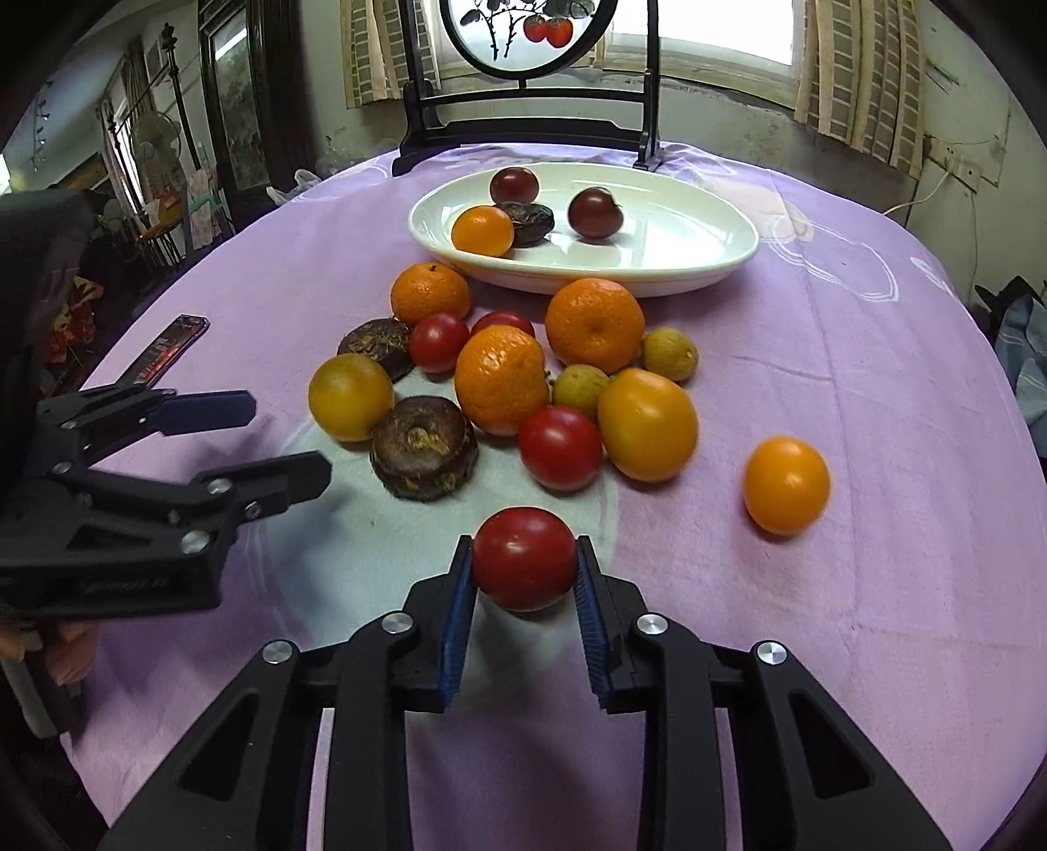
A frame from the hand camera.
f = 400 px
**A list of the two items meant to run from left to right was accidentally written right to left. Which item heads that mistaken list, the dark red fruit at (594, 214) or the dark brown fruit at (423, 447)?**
The dark red fruit.

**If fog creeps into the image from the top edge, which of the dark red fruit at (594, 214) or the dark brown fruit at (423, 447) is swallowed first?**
The dark red fruit.

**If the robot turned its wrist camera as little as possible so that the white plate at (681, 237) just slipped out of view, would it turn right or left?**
Left.

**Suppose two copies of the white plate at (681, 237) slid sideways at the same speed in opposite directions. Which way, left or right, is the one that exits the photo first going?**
Right.

